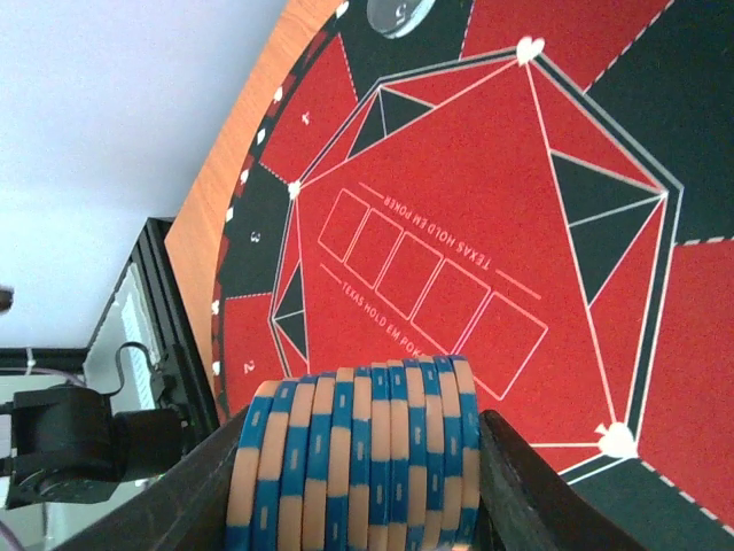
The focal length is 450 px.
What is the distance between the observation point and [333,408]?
8.0cm

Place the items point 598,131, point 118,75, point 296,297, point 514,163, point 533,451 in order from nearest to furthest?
point 533,451 < point 598,131 < point 514,163 < point 296,297 < point 118,75

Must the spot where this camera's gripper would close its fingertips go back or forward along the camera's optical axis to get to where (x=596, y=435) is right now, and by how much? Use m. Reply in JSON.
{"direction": "forward", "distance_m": 0.102}

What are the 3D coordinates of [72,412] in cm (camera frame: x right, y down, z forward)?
(-23.8, 11.3, 35.9)

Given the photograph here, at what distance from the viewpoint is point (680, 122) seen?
192 mm

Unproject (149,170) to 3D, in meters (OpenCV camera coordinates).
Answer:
(-0.274, -0.130, 0.563)

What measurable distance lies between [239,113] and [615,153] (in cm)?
38.2

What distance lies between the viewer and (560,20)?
0.773 ft

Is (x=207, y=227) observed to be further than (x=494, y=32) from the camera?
Yes

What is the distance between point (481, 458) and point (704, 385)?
148 millimetres

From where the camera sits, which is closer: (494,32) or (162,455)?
(494,32)

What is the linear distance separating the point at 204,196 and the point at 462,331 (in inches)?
14.25

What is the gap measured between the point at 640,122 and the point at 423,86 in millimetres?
139

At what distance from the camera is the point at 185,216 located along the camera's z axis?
1.740 feet

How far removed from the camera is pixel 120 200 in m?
0.573

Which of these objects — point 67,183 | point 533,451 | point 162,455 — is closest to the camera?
point 533,451

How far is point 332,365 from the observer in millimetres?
322

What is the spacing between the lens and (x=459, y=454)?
78 mm

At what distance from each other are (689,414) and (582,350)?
4.7cm

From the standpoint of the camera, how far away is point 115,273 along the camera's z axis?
2.131 feet

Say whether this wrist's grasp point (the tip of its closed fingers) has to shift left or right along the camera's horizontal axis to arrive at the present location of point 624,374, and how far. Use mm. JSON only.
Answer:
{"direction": "right", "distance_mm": 111}

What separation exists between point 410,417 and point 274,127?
1.261 ft

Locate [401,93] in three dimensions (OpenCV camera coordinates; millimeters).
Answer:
(24, -124, 309)

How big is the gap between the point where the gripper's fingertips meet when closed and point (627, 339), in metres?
0.150

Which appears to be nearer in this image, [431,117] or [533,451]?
[533,451]

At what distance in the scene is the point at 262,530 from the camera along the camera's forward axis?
0.218 feet

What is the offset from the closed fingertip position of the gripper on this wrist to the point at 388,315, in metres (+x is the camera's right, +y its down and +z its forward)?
(0.012, -0.006, 0.196)
